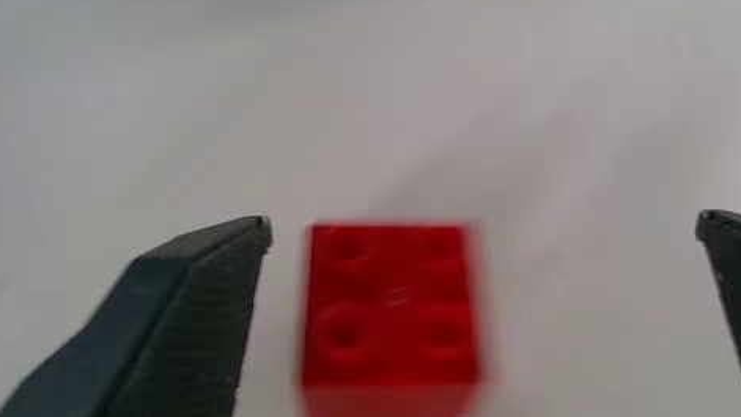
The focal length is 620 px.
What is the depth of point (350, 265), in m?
0.119
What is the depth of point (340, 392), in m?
0.106
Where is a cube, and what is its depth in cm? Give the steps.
Position in the image: (390, 332)
Edges: (302, 337), (479, 337)
Span in the image = 479 - 302 = 177 px
True span ≈ 3.2 cm
Depth = focal length · true span / span in the image = 620 · 3.2 / 177 = 11.2 cm
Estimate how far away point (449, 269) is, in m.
0.122
